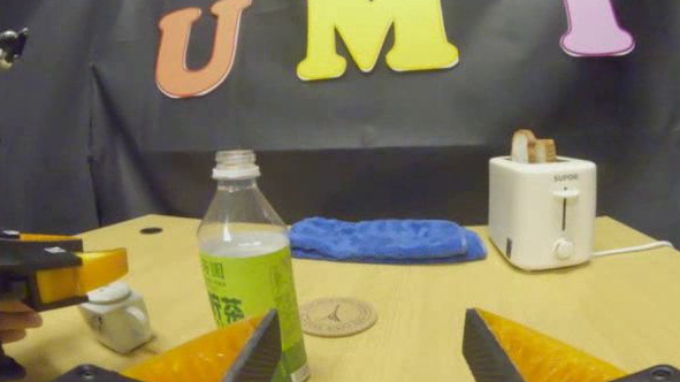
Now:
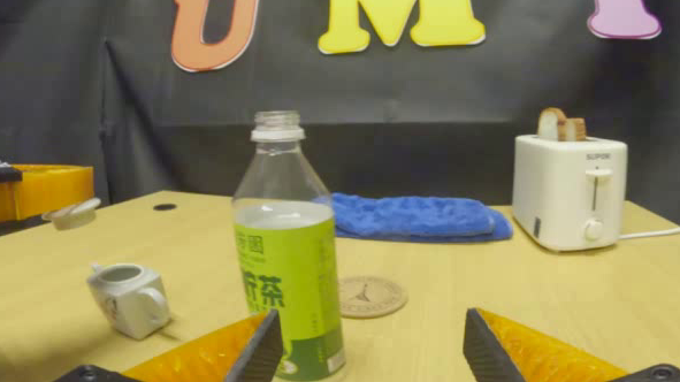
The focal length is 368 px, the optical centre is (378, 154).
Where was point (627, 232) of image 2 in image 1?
[601, 250]
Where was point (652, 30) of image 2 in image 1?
[626, 46]
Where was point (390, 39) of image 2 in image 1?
[366, 65]
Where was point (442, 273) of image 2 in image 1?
[413, 293]
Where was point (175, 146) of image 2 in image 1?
[161, 171]
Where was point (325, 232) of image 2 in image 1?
[282, 260]
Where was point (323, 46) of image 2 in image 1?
[302, 73]
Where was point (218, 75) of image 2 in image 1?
[200, 101]
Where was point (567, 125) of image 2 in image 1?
[538, 147]
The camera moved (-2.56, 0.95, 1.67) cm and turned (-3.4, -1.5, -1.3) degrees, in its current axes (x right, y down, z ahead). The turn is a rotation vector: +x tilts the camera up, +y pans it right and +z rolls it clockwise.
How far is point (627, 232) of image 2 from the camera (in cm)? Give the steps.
In image 1: (601, 250)
Lens distortion: too large to triangulate
Depth ≈ 45.6 cm
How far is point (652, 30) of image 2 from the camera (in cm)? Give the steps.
In image 1: (626, 46)
Lens distortion: too large to triangulate
Depth ≈ 54.3 cm
